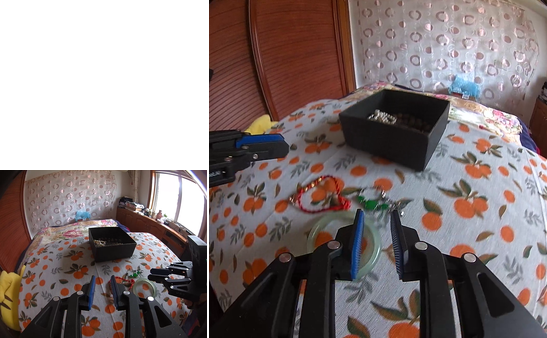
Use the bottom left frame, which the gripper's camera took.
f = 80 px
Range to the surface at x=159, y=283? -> 14.2cm
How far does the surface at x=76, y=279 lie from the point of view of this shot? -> 18.5cm
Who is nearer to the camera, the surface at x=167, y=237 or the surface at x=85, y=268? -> the surface at x=85, y=268
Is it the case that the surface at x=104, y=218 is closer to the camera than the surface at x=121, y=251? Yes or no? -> no
